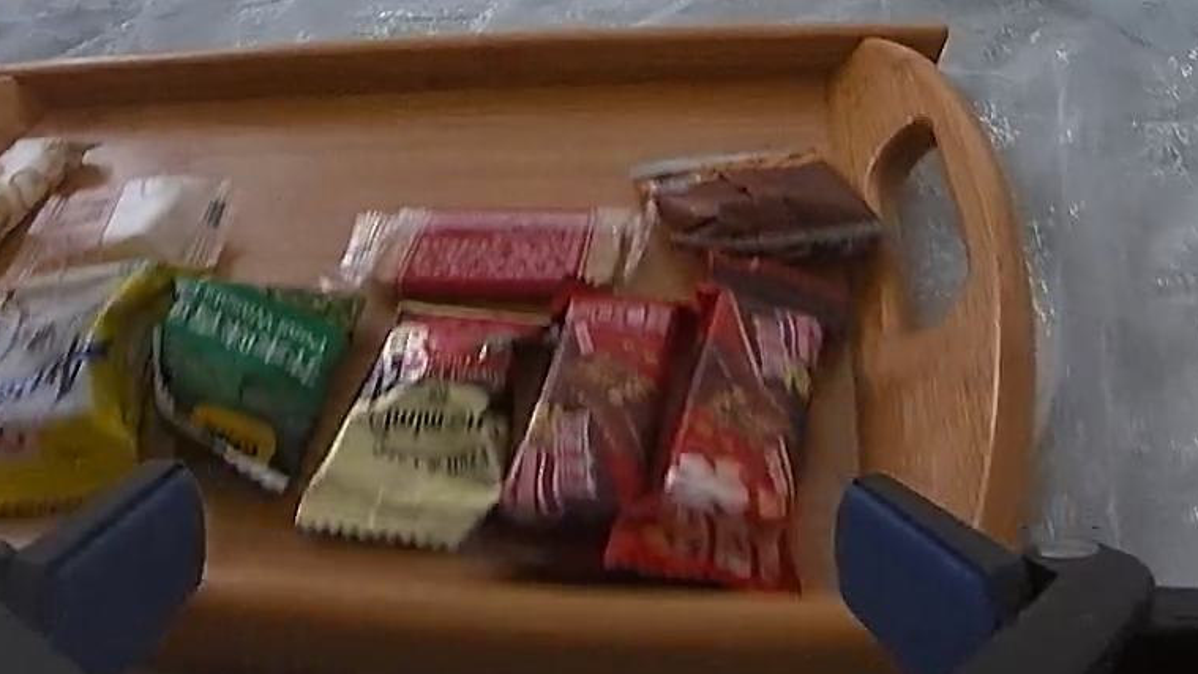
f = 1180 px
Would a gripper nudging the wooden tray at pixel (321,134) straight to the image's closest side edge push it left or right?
left
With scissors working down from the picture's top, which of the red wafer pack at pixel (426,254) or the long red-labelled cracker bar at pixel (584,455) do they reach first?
the red wafer pack
